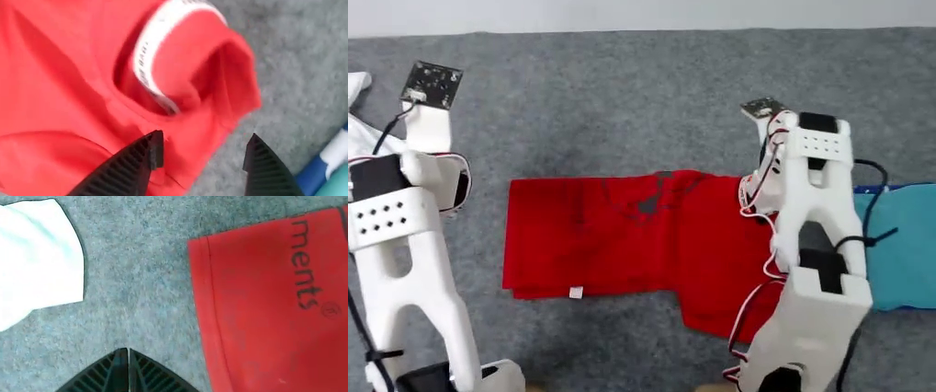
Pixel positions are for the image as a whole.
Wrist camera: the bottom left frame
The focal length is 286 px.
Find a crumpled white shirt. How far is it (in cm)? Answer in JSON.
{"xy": [5, 275], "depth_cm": 25.3}
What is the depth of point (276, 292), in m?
0.221
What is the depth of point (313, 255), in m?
0.217
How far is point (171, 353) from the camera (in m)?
0.244
